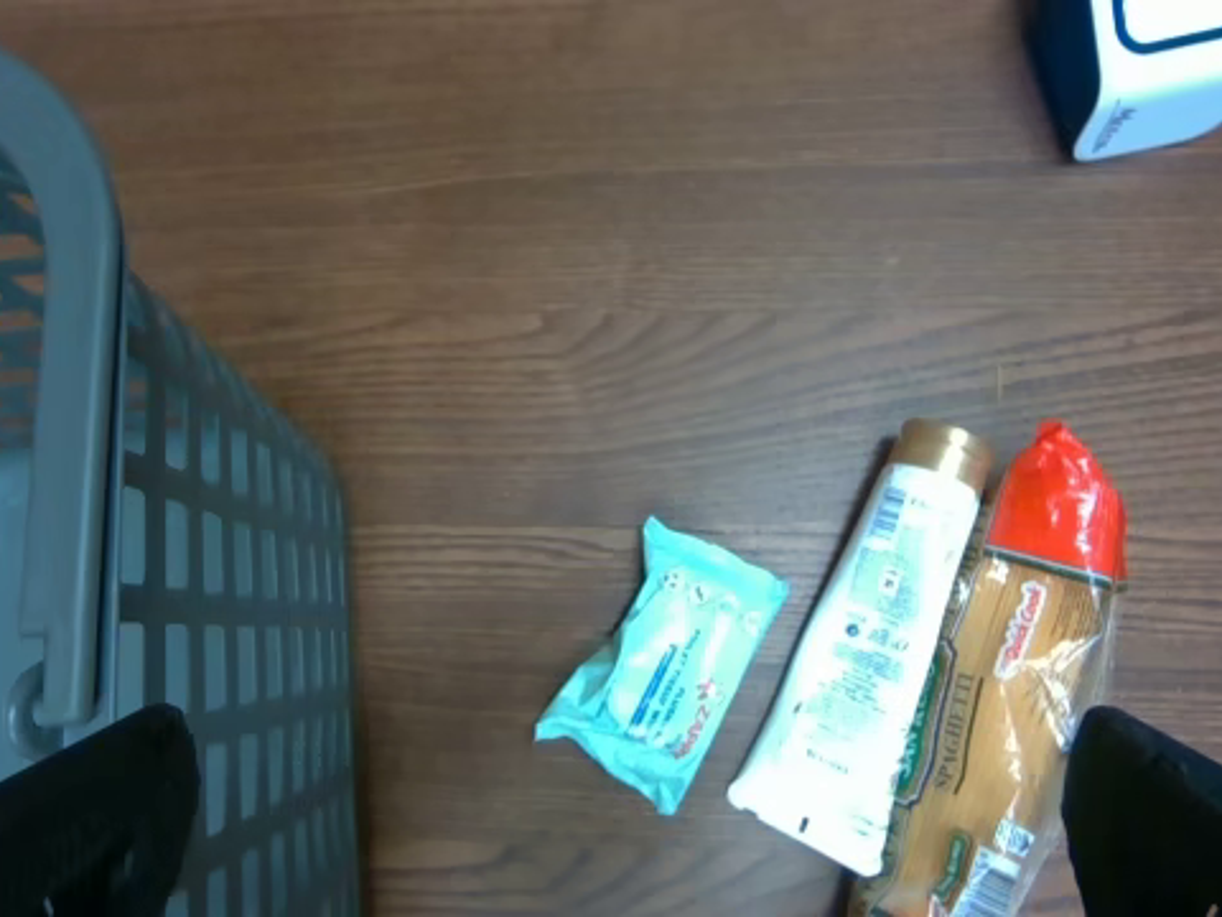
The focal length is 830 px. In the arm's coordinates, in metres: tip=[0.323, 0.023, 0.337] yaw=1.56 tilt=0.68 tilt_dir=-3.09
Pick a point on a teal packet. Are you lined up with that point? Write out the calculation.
Teal packet: pixel (640, 704)
Spot straight below the gripper: (643, 675)
Error right in the image ≈ -0.002 m
Error up in the image ≈ -0.013 m
Image right, in the arm's axes = (cos(yaw), sin(yaw)) = (cos(1.56), sin(1.56)) = (0.011, 1.000)
Image up, in the arm's axes = (-sin(yaw), cos(yaw)) = (-1.000, 0.011)
Move = error right * image right + error up * image up = -0.002 * (0.011, 1.000) + (-0.013) * (-1.000, 0.011) = (0.013, -0.002) m
New position = tip + move = (0.323, 0.023) + (0.013, -0.002) = (0.336, 0.021) m
Length of the move = sqrt(0.013^2 + (-0.002)^2) = 0.013 m
Lined up (within 0.02 m)? 0.013 < 0.02, so yes
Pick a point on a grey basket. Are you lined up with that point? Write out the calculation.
Grey basket: pixel (72, 531)
Spot straight below the gripper: (643, 675)
Error right in the image ≈ -0.116 m
Error up in the image ≈ 0.034 m
Image right, in the arm's axes = (cos(yaw), sin(yaw)) = (cos(1.56), sin(1.56)) = (0.011, 1.000)
Image up, in the arm's axes = (-sin(yaw), cos(yaw)) = (-1.000, 0.011)
Move = error right * image right + error up * image up = -0.116 * (0.011, 1.000) + 0.034 * (-1.000, 0.011) = (-0.035, -0.116) m
New position = tip + move = (0.323, 0.023) + (-0.035, -0.116) = (0.288, -0.093) m
Length of the move = sqrt((-0.035)^2 + (-0.116)^2) = 0.121 m
Lined up (within 0.02 m)? 0.121 >= 0.02, so no
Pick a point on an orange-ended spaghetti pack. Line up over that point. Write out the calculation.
Orange-ended spaghetti pack: pixel (1024, 650)
Spot straight below the gripper: (643, 675)
Error right in the image ≈ 0.174 m
Error up in the image ≈ 0.013 m
Image right, in the arm's axes = (cos(yaw), sin(yaw)) = (cos(1.56), sin(1.56)) = (0.011, 1.000)
Image up, in the arm's axes = (-sin(yaw), cos(yaw)) = (-1.000, 0.011)
Move = error right * image right + error up * image up = 0.174 * (0.011, 1.000) + 0.013 * (-1.000, 0.011) = (-0.011, 0.174) m
New position = tip + move = (0.323, 0.023) + (-0.011, 0.174) = (0.312, 0.197) m
Length of the move = sqrt((-0.011)^2 + 0.174^2) = 0.174 m
Lined up to begin with (within 0.02 m)? 0.174 >= 0.02, so no
